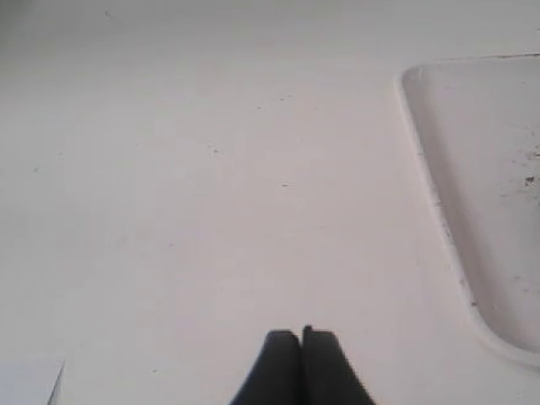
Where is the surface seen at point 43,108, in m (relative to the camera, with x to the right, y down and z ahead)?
(-0.159, -0.066, 0.444)

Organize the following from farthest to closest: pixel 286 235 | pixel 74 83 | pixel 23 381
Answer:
pixel 74 83 → pixel 286 235 → pixel 23 381

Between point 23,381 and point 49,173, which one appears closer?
point 23,381

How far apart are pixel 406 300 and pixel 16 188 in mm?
239

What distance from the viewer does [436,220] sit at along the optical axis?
334mm

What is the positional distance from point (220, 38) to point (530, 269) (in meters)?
0.317

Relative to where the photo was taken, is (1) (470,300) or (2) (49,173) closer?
(1) (470,300)

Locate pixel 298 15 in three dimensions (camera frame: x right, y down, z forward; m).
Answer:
(0.025, -0.163, 0.540)

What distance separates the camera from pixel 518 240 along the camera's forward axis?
1.065 feet

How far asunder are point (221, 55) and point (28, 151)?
16.9cm

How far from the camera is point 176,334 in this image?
290 mm

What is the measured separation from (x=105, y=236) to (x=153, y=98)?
0.467ft

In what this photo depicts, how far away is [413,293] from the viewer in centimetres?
30.2

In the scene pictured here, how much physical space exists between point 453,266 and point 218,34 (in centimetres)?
30.5

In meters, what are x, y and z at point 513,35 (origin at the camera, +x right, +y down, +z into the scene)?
(0.198, -0.135, 0.498)

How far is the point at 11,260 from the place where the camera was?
0.331 m

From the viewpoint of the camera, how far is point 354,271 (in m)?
0.314

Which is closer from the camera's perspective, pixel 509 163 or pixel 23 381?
pixel 23 381

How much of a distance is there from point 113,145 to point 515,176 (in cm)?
25.3

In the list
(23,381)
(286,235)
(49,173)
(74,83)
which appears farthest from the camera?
(74,83)

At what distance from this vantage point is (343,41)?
50.3 centimetres

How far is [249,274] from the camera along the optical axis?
31.6cm

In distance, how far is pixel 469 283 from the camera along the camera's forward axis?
30.4 cm
